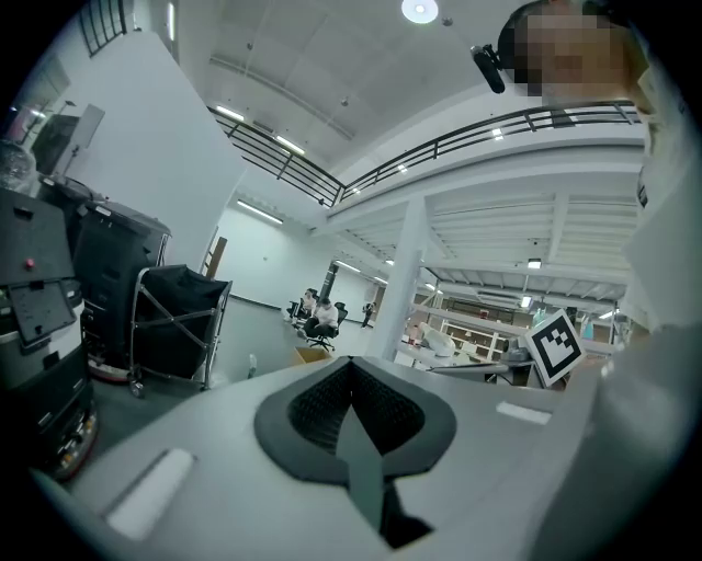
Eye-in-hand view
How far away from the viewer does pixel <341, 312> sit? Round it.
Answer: Roughly 366 cm from the viewpoint.
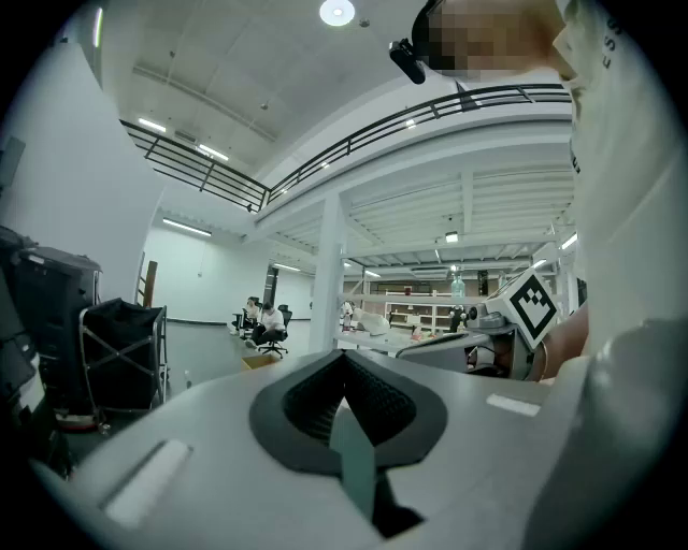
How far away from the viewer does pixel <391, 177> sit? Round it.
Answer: Roughly 160 cm from the viewpoint.
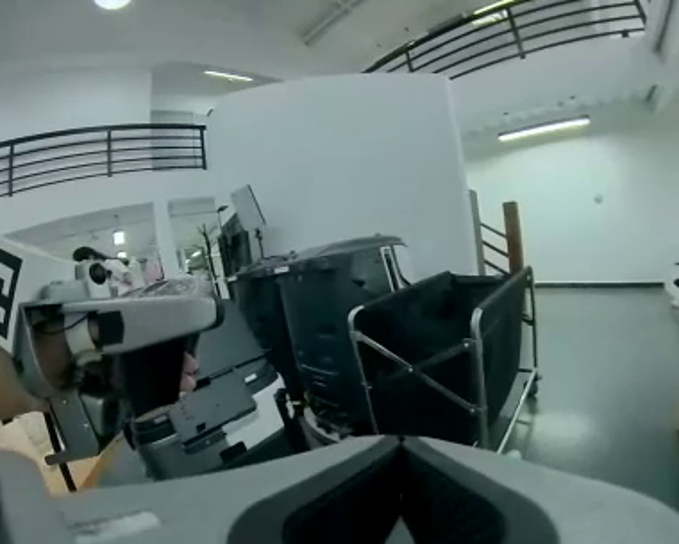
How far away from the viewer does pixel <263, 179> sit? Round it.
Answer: Roughly 271 cm from the viewpoint.
